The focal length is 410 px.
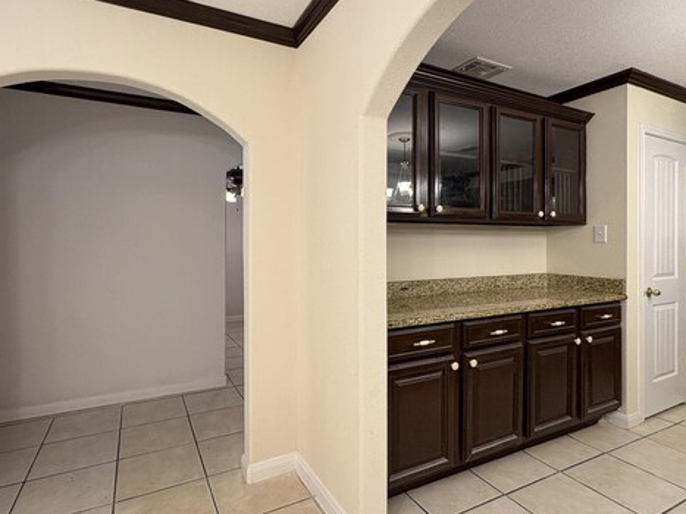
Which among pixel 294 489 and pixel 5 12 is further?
pixel 294 489

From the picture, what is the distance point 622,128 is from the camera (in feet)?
9.66

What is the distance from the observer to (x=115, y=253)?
133 inches

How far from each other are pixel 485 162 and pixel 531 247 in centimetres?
115

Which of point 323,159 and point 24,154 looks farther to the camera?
point 24,154

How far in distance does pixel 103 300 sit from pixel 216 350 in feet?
3.37

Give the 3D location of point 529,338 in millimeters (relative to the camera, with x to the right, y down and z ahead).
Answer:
(1143, 497, 2529)

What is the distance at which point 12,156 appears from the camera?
302 centimetres

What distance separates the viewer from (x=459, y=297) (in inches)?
117

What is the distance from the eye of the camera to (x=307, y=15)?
2154 millimetres

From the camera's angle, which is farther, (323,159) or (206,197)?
(206,197)

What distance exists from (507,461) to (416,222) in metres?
1.56

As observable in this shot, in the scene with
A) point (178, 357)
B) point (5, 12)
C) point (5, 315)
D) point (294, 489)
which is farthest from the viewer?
point (178, 357)

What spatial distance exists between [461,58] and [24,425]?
401cm

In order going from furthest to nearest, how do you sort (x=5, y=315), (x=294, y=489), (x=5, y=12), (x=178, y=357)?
(x=178, y=357), (x=5, y=315), (x=294, y=489), (x=5, y=12)

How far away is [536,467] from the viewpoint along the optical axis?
2.45m

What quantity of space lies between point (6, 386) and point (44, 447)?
2.31ft

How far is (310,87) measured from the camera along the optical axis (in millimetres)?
2231

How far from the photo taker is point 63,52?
6.18 feet

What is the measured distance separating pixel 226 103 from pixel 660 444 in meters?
3.46

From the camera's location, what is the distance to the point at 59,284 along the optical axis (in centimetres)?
321

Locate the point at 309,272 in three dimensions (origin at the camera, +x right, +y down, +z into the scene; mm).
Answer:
(-186, 83, 2282)

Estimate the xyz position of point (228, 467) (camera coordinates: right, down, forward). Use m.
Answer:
(-0.68, 1.25, 2.46)
